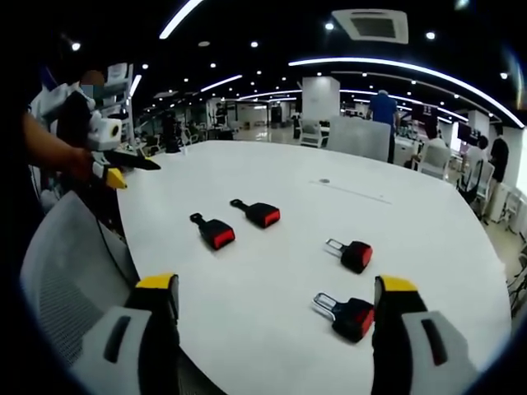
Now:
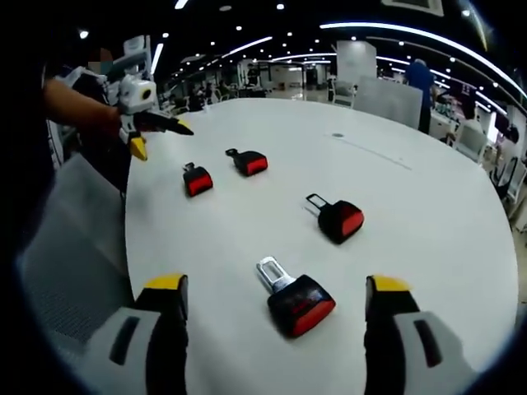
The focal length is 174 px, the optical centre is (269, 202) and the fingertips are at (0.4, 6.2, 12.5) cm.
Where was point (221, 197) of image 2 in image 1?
[248, 249]
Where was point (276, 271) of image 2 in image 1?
[329, 300]
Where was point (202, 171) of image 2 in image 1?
[223, 226]
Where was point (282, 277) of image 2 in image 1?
[336, 303]
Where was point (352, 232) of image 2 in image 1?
[367, 262]
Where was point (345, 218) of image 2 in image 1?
[363, 254]
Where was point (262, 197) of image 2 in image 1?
[286, 245]
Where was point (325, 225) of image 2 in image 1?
[347, 261]
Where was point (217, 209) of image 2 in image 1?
[250, 260]
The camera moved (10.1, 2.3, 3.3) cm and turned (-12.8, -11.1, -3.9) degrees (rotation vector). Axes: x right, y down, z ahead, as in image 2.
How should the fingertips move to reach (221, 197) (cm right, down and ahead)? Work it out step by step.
Match in image 1: (248, 249)
Lens distortion: small
With the camera's turn undone = (248, 249) rotated by (12.8, 11.1, 3.9) degrees = (280, 208)
Parallax in x = 280 − 221 = 59 px
Pixels from centre = 280 − 269 = 11 px
Depth = (focal length × move right − pixels from centre × move ahead) ÷ parallax = (174 × 10.1 − 11 × 3.3) ÷ 59 = (1757.4 − 36.3) ÷ 59 = 1721.1 ÷ 59 = 29.2 cm
Right of the camera ≈ -8.3 cm
Down from the camera ≈ -0.7 cm
Offset = (right, down, depth) − fingertips = (-8.3, -0.7, 29.2) − (0.4, 6.2, 12.5) = (-8.7, -6.9, 16.7) cm
Between the fingers? no
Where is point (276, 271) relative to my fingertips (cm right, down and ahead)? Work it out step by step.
Match in image 1: (329, 300)
Lens distortion: too large to triangulate
Estimated depth ≈ 18.1 cm
Right of the camera ≈ 0.7 cm
Down from the camera ≈ 7.7 cm
Offset = (right, down, depth) − fingertips = (0.7, 7.7, 18.1) − (0.4, 6.2, 12.5) = (0.3, 1.5, 5.6) cm
Between the fingers? no
